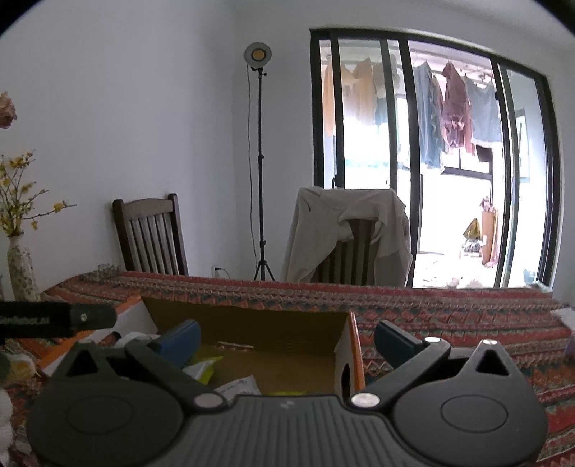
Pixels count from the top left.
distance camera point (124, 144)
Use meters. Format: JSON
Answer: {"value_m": 0.8}
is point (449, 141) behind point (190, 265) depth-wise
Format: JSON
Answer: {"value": true}
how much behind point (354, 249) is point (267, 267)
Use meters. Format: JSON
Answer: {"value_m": 0.7}
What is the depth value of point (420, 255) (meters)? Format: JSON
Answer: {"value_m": 3.3}
